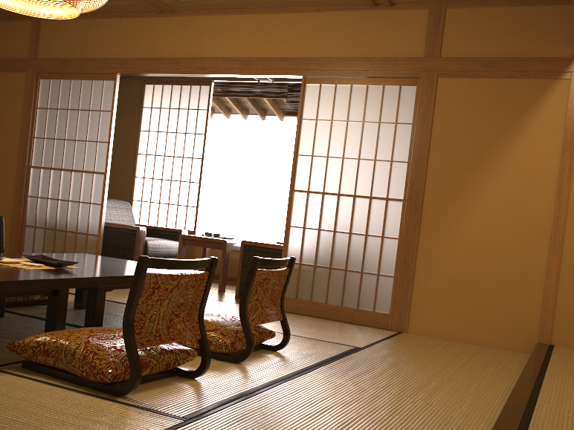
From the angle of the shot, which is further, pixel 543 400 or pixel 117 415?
pixel 543 400

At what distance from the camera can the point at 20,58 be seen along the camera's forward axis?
22.1ft

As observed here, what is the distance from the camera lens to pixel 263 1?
5441 millimetres

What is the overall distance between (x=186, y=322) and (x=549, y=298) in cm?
288

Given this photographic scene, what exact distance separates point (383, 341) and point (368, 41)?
2.34 meters

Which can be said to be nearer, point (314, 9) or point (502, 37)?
point (502, 37)

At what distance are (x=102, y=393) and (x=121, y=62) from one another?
4316 millimetres

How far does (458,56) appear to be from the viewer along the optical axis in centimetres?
493

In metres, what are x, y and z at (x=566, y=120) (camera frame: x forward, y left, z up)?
(4.59, -1.94, 0.65)

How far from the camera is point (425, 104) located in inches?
197

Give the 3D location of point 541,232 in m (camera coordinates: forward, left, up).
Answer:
(4.61, -1.79, -0.13)

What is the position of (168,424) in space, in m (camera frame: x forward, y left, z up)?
(2.22, 0.40, -0.72)

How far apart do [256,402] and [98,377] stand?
623mm

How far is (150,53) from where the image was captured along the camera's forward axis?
608 cm

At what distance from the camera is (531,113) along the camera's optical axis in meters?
4.69

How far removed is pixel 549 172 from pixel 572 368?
151 centimetres

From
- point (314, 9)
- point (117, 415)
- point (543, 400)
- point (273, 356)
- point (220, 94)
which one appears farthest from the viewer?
point (220, 94)

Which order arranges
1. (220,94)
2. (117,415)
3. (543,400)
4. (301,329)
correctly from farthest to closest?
(220,94) → (301,329) → (543,400) → (117,415)

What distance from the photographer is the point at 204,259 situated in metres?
2.78

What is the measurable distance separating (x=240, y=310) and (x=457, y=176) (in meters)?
2.32

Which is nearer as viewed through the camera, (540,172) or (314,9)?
(540,172)

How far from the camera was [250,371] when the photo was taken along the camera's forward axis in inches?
124

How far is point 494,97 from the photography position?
480 centimetres
